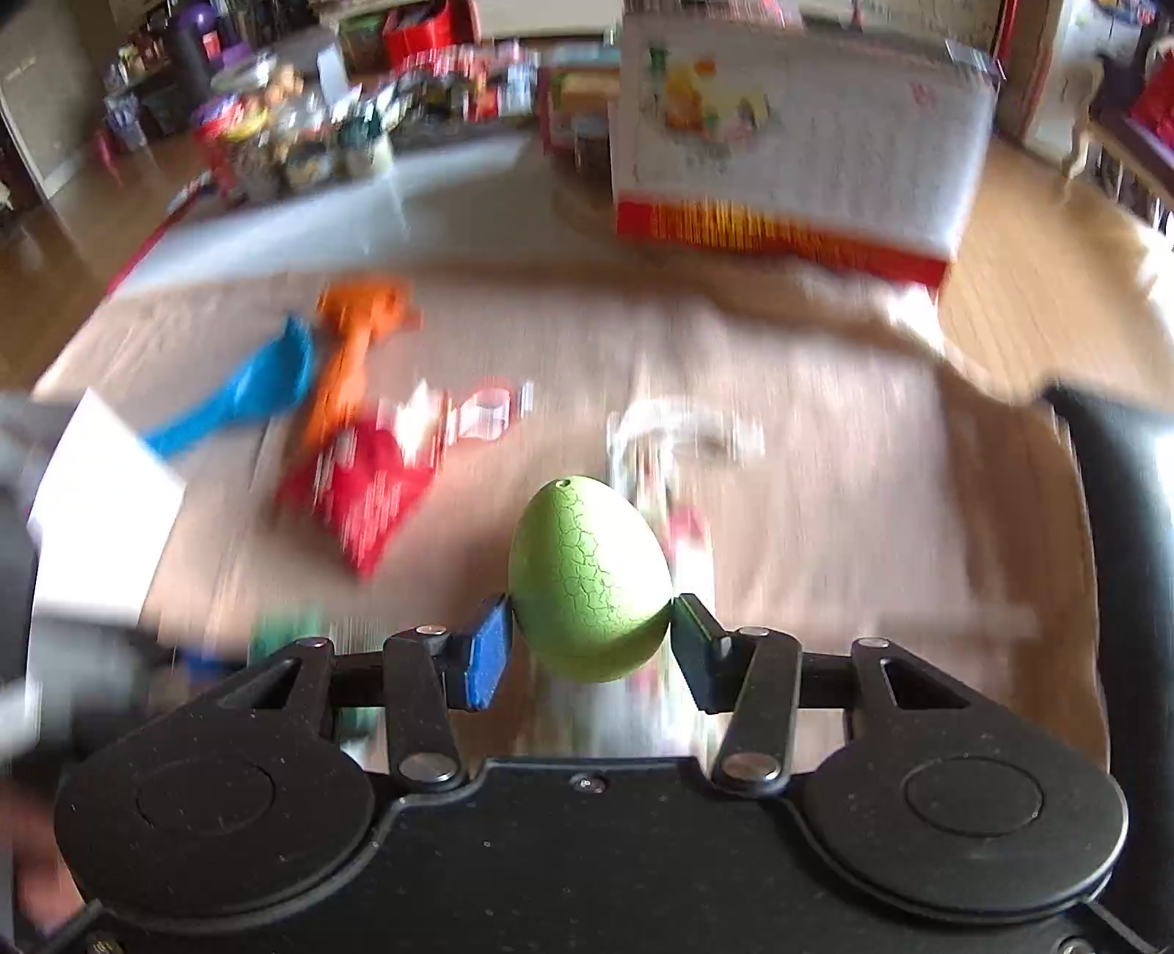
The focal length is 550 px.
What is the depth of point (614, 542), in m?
0.117
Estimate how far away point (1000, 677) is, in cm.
22.3
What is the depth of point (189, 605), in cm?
27.6
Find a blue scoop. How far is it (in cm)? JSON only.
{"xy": [275, 379], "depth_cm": 36.1}
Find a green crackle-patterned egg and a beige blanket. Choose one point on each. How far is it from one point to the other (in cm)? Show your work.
Green crackle-patterned egg: pixel (588, 571), depth: about 11.3 cm
Beige blanket: pixel (910, 508), depth: about 28.6 cm
Gap across the image: about 18.9 cm
Depth gap = 28.6 - 11.3 = 17.3 cm
Distance = sqrt(gap across the image^2 + depth gap^2) = sqrt(18.9^2 + 17.3^2) = 25.6 cm
